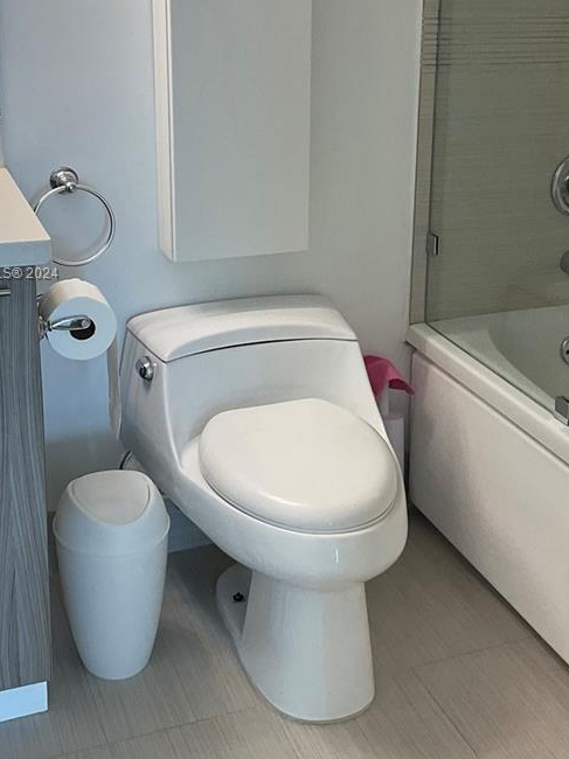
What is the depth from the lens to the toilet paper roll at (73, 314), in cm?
201.8
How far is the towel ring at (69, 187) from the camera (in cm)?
240.2
